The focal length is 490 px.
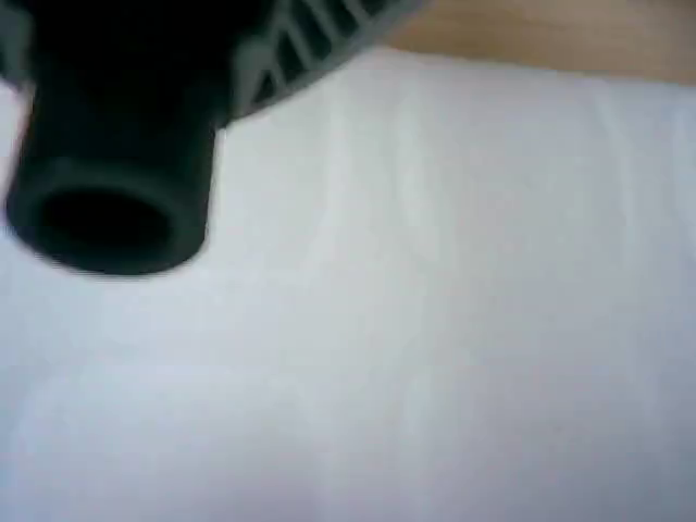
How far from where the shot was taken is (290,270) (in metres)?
0.223

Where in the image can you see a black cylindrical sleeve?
(110, 185)
